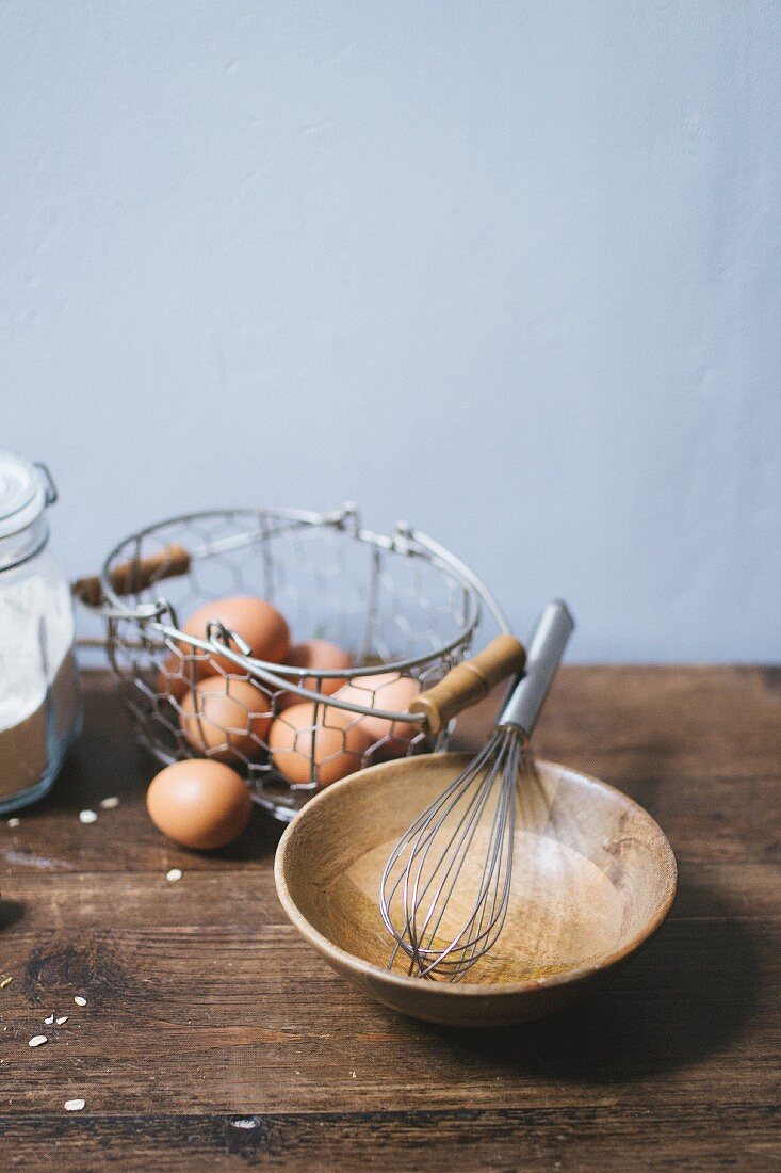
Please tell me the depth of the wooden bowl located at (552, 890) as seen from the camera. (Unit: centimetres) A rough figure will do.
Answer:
Somewhere near 80cm.
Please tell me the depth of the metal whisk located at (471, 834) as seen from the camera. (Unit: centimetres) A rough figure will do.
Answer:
Somewhere near 82cm.
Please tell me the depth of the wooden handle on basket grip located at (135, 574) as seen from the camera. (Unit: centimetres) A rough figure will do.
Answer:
Somewhere near 94cm.
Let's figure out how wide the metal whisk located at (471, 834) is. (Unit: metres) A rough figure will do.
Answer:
Approximately 0.05m.
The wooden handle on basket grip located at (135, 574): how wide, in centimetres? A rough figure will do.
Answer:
Somewhere near 2cm.
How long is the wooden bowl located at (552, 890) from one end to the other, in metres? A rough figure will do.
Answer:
Around 0.19m, longest side.
